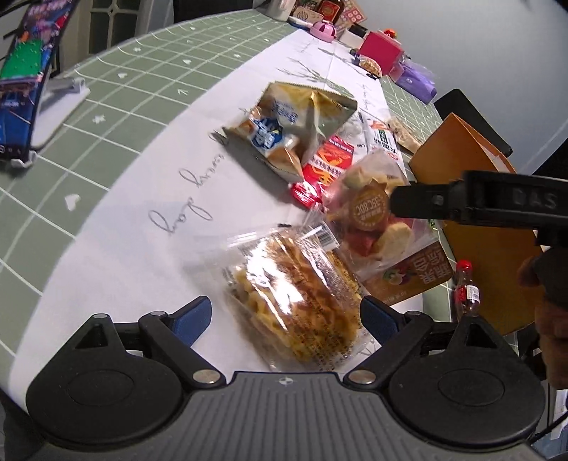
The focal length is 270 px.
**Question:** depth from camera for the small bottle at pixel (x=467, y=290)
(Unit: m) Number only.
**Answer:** 0.235

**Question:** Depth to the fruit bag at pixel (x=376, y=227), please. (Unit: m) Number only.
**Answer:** 0.177

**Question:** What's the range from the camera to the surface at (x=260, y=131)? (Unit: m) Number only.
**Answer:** 0.217

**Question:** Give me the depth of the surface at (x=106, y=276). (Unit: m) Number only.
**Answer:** 0.140

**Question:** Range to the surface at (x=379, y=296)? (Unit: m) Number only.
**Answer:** 0.204

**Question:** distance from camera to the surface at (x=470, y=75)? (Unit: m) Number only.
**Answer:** 0.799

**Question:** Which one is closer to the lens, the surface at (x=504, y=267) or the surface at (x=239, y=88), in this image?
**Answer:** surface at (x=504, y=267)

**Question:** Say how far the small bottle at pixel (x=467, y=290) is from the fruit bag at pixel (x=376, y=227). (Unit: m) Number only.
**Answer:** 0.160

